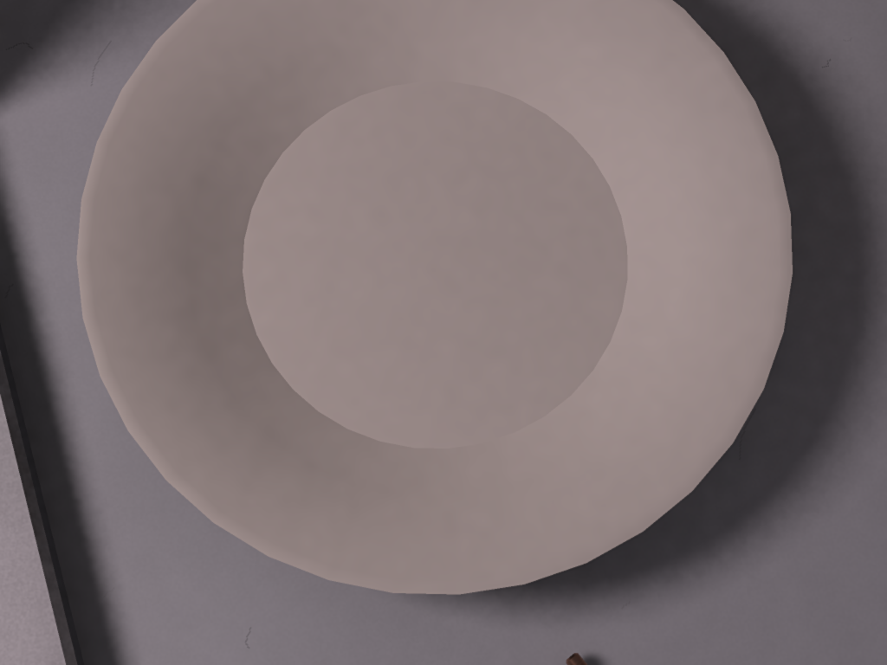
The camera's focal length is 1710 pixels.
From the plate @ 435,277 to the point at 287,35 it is 6.8 cm.
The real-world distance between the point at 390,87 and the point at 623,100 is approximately 5.6 cm.
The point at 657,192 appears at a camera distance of 40.2 cm.
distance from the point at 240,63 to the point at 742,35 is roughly 12.3 cm
